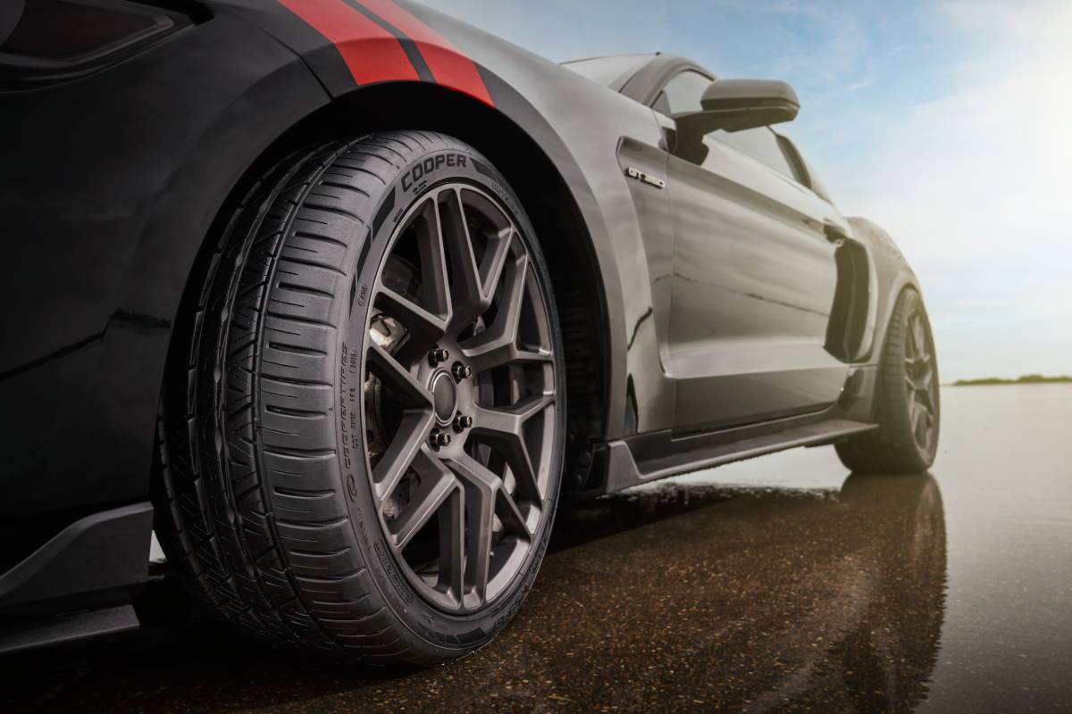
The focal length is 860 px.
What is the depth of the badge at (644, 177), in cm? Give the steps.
Endpoints: (624, 169), (665, 185)
Real size ≈ 8.0 cm
Size in pixels = √((665 - 624)² + (185 - 169)²) = 44 px
Distance = focal length · real size / size in pixels = 860 · 8.0 / 44 = 156.4 cm
